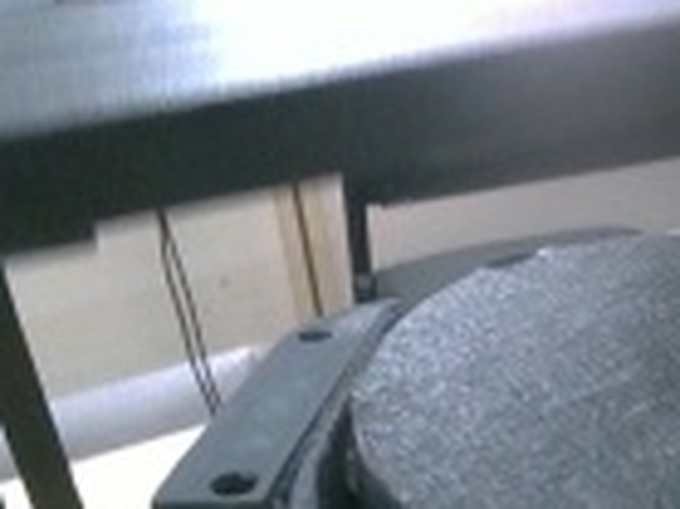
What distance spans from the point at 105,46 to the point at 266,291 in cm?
140.3

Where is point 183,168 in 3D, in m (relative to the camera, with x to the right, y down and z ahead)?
(-0.021, -0.012, 0.158)

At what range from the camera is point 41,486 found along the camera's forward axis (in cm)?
37.2

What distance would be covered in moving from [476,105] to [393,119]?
0.045 ft

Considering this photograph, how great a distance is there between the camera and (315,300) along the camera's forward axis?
65.20 inches

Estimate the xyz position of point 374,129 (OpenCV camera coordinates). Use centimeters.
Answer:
(0.6, -1.9, 16.3)

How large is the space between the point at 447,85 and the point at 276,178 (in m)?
0.029

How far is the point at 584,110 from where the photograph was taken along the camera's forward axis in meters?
0.172

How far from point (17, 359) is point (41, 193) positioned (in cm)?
21.9

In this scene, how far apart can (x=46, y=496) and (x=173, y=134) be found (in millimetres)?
247

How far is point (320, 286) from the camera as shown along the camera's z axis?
164.9cm

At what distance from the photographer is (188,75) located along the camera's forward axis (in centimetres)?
17.5

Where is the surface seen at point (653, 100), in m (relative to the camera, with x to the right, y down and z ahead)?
(0.053, -0.026, 0.175)

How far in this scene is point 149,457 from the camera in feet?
1.758

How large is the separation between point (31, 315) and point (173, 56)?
139.8 centimetres

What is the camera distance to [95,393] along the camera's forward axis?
1599 mm

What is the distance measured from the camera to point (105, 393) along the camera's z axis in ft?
5.249

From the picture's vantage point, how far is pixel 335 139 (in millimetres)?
162
